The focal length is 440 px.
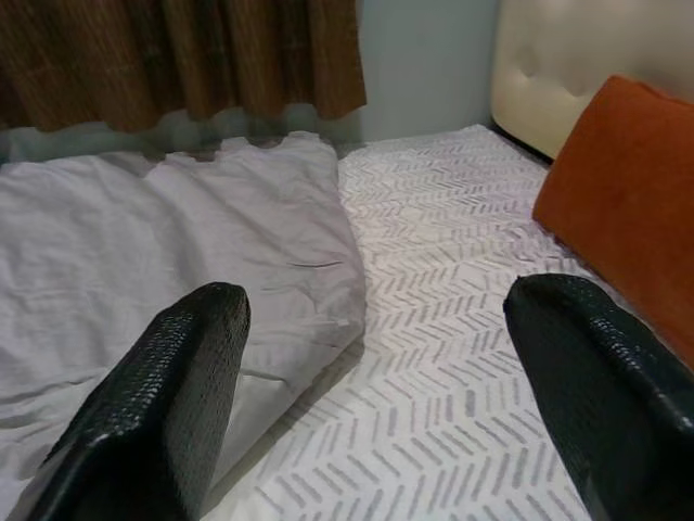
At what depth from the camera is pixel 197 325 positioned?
0.244 ft

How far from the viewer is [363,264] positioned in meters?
0.595

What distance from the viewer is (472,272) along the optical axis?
0.552 metres

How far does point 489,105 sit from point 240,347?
0.993 meters

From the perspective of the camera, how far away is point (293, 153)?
850 mm

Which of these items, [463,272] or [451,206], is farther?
[451,206]

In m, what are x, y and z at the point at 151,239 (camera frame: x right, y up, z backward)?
(-0.293, 0.033, -0.644)

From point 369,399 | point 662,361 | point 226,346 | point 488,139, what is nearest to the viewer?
point 662,361

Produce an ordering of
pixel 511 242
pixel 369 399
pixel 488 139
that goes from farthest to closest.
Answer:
pixel 488 139 > pixel 511 242 > pixel 369 399

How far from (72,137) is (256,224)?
0.513m

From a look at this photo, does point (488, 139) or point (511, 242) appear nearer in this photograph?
point (511, 242)

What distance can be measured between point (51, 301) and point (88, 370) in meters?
0.215

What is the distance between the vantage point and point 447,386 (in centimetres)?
40.8

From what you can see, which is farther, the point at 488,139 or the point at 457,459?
the point at 488,139

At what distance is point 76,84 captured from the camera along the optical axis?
788 millimetres

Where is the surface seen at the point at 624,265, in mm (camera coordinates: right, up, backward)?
(297, -4, -476)

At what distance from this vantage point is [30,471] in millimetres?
312

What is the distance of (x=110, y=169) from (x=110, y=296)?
0.398 metres

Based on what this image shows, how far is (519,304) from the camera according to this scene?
9.5cm

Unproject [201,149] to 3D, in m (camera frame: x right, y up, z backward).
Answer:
(-0.311, 0.234, -0.910)

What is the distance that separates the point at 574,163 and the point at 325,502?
1.613 feet

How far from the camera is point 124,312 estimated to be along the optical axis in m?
0.502

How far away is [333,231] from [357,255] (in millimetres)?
60
